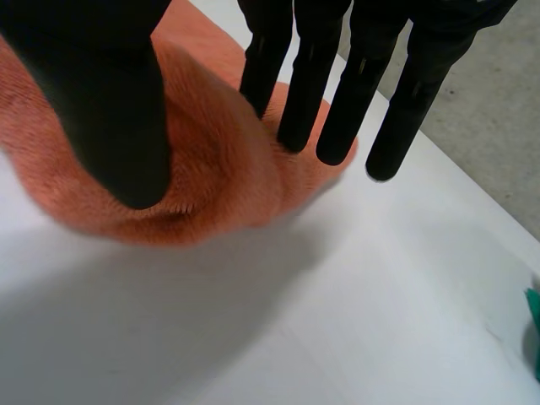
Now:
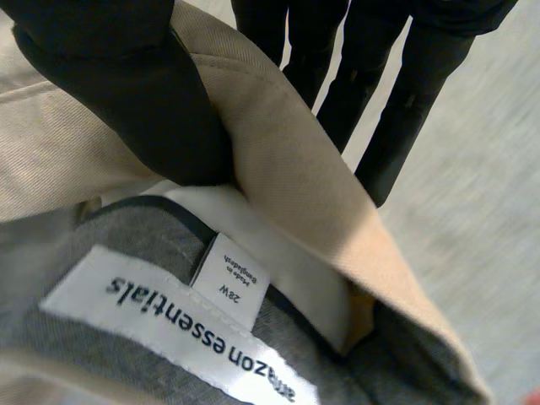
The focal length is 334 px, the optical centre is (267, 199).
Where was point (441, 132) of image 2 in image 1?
out of view
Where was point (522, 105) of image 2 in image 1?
out of view
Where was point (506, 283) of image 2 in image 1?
out of view
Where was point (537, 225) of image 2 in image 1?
out of view
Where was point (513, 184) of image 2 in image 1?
out of view
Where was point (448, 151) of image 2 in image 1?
out of view
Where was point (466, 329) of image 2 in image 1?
out of view
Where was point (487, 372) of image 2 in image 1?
out of view
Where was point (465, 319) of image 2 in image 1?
out of view
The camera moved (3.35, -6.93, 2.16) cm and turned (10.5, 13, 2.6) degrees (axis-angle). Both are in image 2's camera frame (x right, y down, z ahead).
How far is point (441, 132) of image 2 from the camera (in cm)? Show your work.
Match in image 1: out of view, so can't triangulate
Depth by eye ≈ 53.9 cm
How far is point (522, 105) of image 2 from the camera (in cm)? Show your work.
Match in image 1: out of view, so can't triangulate
Depth by eye ≈ 49.4 cm
